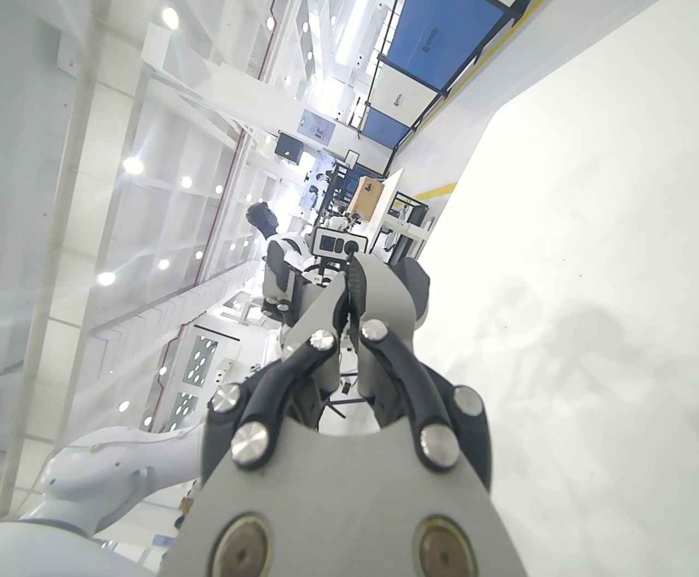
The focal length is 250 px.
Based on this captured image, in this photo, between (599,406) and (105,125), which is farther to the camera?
(105,125)

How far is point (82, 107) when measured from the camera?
225.0cm

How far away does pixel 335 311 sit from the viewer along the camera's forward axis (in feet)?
0.338

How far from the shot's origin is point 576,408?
197mm

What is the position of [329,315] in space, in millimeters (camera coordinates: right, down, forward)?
(-16, 18, 101)

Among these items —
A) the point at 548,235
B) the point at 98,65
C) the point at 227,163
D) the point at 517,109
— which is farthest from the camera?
the point at 227,163

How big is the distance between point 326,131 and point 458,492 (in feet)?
15.906

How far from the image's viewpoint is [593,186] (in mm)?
249

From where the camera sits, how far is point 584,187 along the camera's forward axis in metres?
0.258

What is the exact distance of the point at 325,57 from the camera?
5.021 meters

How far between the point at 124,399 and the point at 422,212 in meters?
5.569

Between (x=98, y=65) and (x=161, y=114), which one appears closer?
(x=98, y=65)

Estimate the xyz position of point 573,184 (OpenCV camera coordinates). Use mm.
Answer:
(229, -96, 270)

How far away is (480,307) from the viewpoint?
13.47 inches

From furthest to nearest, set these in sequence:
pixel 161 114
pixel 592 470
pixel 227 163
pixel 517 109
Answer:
pixel 227 163
pixel 161 114
pixel 517 109
pixel 592 470

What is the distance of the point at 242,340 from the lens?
4.945 m

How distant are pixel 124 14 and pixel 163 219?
239.1 cm

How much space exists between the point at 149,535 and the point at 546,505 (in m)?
6.312

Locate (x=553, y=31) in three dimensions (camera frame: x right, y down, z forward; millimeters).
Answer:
(1203, -1547, 1570)

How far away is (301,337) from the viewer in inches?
3.51

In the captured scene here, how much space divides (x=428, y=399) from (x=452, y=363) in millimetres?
324

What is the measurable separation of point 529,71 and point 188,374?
21.569 feet
